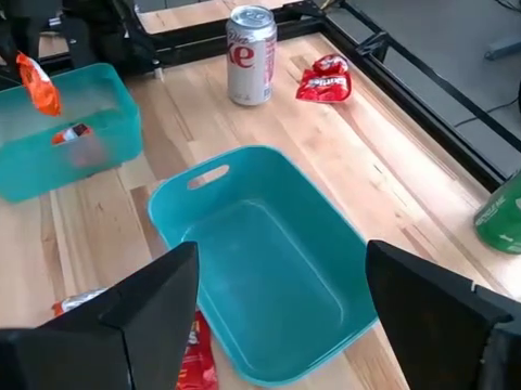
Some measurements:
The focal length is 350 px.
the orange candy packet horizontal offset from tool tip (m) ... 0.226 to the left
vertical error from the gripper's centerline to the orange candy packet, wrist view (m) ... 0.029 up
Fingers up or down in cam image for the big teal bin located at [287, 303] ... down
end effector advance needed to reach the big teal bin located at [287, 303] (m) ... 0.189
axial distance tip to the orange candy packet (m) ... 0.274
